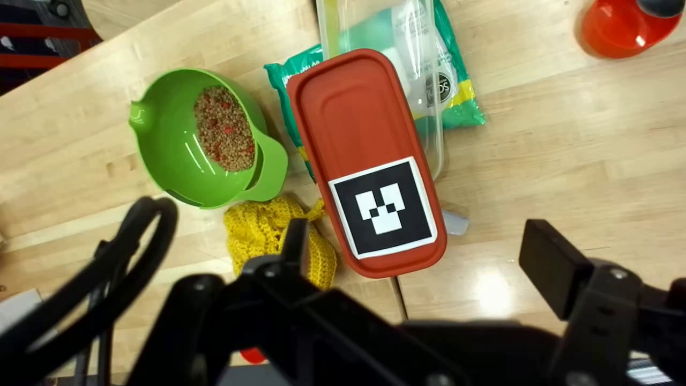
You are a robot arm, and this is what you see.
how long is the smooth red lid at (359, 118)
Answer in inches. 9.2 in
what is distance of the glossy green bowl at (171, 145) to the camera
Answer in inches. 23.0 in
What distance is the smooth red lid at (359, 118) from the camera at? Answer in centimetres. 40.2 cm
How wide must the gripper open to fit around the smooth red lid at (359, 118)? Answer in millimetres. 115 mm
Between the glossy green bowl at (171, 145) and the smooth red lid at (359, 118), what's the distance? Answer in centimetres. 32.7 cm
